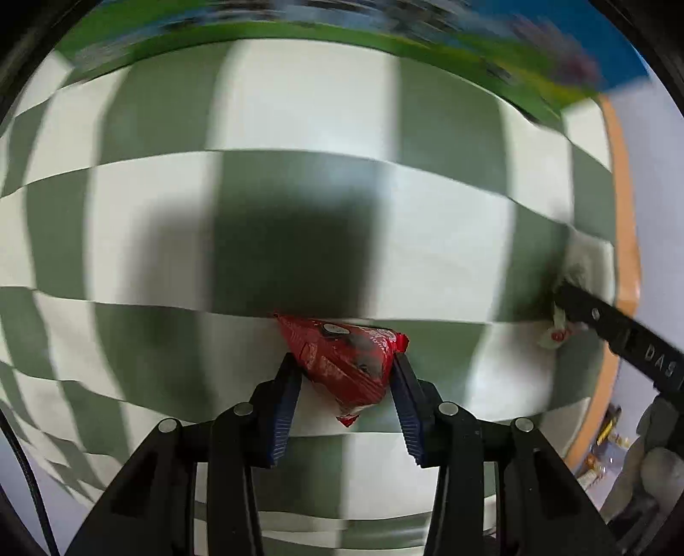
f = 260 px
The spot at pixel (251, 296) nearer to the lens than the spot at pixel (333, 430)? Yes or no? yes
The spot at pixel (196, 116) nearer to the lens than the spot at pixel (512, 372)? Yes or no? yes
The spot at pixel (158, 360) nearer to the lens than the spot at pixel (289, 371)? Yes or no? no
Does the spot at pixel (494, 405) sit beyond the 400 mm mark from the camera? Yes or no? no
